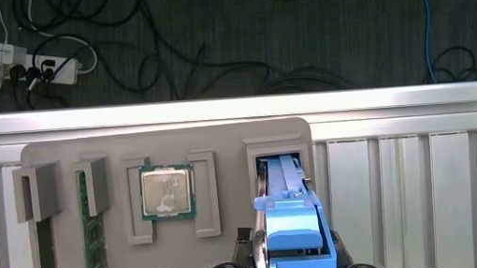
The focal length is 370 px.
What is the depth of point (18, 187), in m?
0.237
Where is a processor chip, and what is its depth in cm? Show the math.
Location: (166, 185)
Edges: (166, 165), (169, 217)
Apparent size = √((169 − 166)² + (217 − 165)²) = 52 px
True size ≈ 3.6 cm
Distance = focal length × true size ÷ apparent size = 370 × 3.6 ÷ 52 = 25.6 cm
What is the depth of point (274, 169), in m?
0.201
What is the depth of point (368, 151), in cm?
28.0
